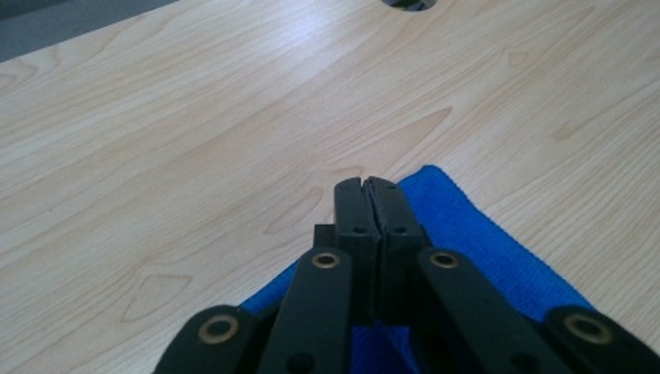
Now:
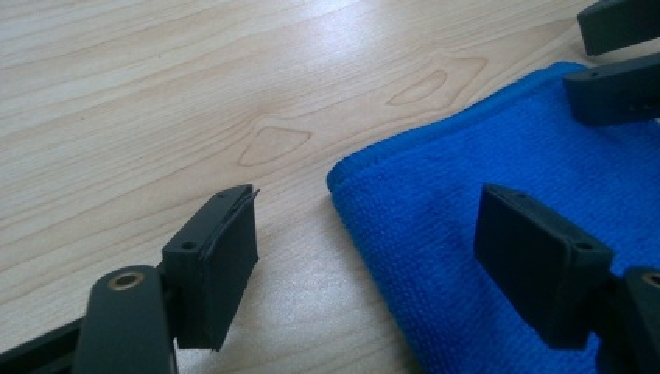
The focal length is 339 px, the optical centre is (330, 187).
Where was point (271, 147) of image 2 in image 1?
[154, 297]
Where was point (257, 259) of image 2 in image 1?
out of view
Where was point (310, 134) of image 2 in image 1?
[191, 278]
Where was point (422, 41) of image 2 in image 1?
[303, 156]
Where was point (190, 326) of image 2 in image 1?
on the gripper
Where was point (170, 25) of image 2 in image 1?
[63, 173]
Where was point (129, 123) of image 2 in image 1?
[18, 292]
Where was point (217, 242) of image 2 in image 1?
on the gripper
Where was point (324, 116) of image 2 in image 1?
[205, 255]
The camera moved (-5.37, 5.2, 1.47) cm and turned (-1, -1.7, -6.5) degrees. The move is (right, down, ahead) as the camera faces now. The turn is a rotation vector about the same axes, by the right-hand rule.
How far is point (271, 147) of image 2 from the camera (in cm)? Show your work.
Match in image 1: (154, 297)
Lens distortion: small
Without the rotation = (154, 297) rotated by (1, 1.7, 6.5) degrees = (157, 269)
Shift in y = 269 − 147 = 122 px
Pixels from centre = 269 − 187 = 82 px
Depth = (focal length × move down − pixels from centre × move ahead) ÷ shift = (339 × 5.2 − 82 × 1.47) ÷ 122 = (1762.8 − 120.54) ÷ 122 = 1642.26 ÷ 122 = 13.5 cm
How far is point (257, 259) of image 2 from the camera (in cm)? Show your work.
Match in image 1: out of view, so can't triangulate
Estimated depth ≈ 11.1 cm
